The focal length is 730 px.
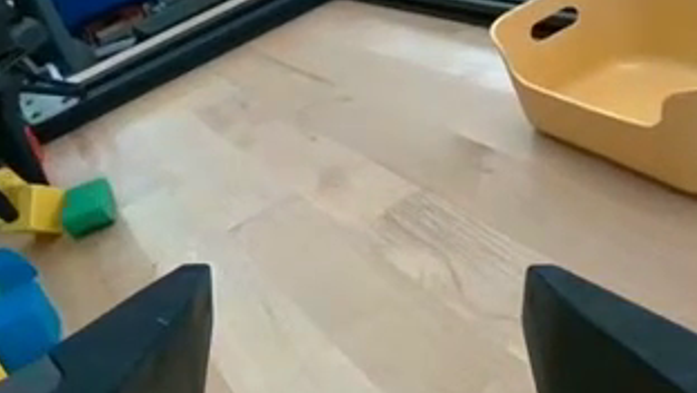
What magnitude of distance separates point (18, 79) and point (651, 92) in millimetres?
385

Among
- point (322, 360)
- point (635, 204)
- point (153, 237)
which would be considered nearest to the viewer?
point (322, 360)

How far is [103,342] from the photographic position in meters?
0.078

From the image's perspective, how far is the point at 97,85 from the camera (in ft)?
2.288

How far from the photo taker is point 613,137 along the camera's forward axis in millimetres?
336

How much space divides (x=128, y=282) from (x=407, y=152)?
177mm

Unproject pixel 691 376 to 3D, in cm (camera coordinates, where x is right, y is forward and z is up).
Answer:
(3.3, 7.4, -1.8)

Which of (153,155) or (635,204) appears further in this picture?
(153,155)

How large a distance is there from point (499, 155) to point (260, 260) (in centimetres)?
14.0

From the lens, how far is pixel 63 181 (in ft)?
1.837

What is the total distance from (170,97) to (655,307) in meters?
0.483

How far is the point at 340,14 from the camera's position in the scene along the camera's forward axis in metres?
0.700

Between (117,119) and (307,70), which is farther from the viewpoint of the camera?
(117,119)

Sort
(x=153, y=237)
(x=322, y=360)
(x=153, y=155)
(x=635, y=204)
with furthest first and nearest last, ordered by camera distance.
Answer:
(x=153, y=155) > (x=153, y=237) > (x=635, y=204) > (x=322, y=360)

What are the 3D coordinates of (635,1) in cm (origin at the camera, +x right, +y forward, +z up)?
(15.8, 40.9, 10.8)

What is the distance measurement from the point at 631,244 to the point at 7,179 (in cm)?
37.8

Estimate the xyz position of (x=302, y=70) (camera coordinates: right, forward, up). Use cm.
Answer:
(-3.9, 60.1, 10.5)

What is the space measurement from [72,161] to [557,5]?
39.9 cm

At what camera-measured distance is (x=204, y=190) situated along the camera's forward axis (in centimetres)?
47.2

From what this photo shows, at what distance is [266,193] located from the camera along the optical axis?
44.2 centimetres

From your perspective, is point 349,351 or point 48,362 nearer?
point 48,362

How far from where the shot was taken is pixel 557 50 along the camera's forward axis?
1.372 ft

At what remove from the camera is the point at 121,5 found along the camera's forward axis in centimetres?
358.0
